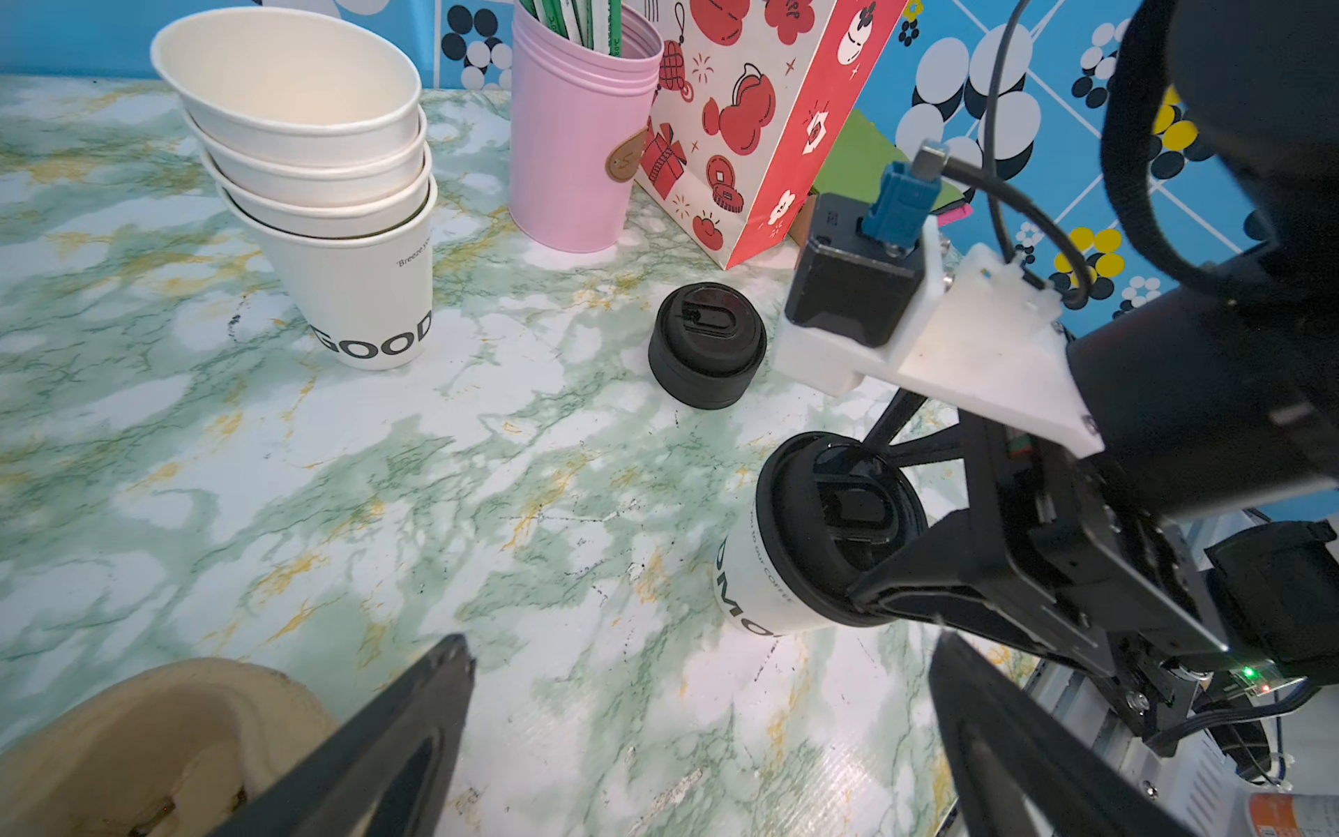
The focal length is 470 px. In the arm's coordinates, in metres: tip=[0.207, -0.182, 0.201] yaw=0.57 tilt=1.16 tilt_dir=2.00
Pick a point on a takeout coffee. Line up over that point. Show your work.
Takeout coffee: pixel (761, 580)
Where the gripper would land: (573, 736)
Gap right in the picture ≈ 0.073 m
Gap up in the picture ≈ 0.056 m
Picture right, in the arm's axes = (cos(yaw), sin(yaw)) = (cos(0.57), sin(0.57)) = (0.842, 0.540)
Picture up, in the arm's axes = (-sin(yaw), cos(yaw)) = (-0.540, 0.842)
Move = gap right * picture right + gap up * picture up = 0.073 * (0.842, 0.540) + 0.056 * (-0.540, 0.842) = (0.031, 0.087) m
Goal = tip + move = (0.207, -0.182) + (0.031, 0.087) = (0.238, -0.095) m
Length of the move = sqrt(0.031^2 + 0.087^2) = 0.092 m
Lined up to begin with (within 0.02 m)? 0.092 >= 0.02, so no
